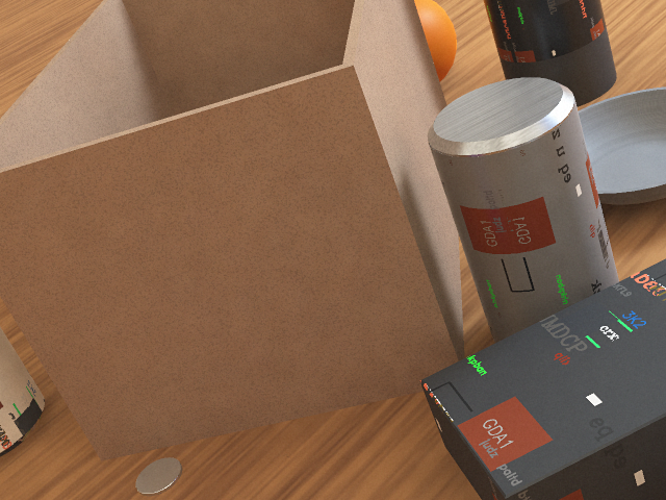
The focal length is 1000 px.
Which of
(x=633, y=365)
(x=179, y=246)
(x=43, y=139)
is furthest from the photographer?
(x=43, y=139)

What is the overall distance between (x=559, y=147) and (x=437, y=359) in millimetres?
121

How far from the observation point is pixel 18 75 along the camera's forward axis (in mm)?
1333

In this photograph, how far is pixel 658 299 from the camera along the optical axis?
42.3cm

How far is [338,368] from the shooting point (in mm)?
487

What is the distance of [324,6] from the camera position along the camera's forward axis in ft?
2.283

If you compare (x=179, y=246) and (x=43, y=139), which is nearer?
(x=179, y=246)

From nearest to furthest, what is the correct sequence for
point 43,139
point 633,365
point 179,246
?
1. point 633,365
2. point 179,246
3. point 43,139

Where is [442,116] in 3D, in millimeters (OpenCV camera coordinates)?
(50, -60, 453)

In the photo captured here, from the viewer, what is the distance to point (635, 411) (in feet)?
1.223

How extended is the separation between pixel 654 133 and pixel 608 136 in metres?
0.027

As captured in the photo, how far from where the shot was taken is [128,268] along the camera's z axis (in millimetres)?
466

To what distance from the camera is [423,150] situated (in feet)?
1.785

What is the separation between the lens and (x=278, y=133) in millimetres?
424

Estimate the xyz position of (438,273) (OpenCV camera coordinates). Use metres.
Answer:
(0.051, 0.011, 0.488)

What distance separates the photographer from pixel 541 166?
42.0cm

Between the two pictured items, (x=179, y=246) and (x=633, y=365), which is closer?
(x=633, y=365)

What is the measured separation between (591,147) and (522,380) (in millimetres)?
254

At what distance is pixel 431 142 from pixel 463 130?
16 millimetres

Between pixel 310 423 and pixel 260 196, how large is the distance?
0.127 m

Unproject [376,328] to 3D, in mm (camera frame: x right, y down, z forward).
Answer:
(20, 37, 473)

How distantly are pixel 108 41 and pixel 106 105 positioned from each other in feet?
0.181
